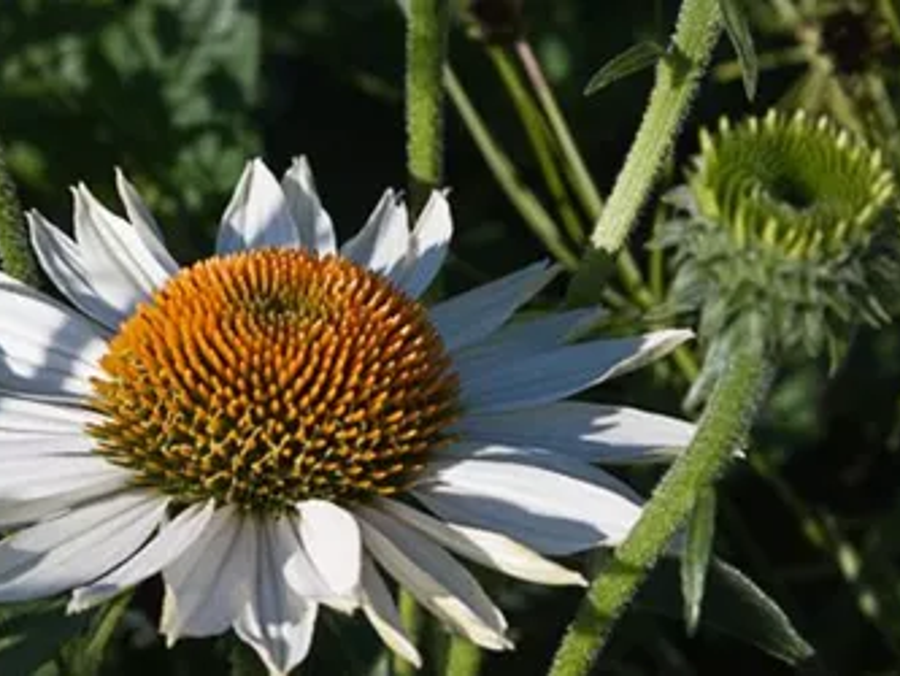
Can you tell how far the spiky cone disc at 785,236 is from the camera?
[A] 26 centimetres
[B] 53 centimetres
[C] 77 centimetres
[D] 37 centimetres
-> D
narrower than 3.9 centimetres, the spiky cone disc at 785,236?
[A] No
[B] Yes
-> B
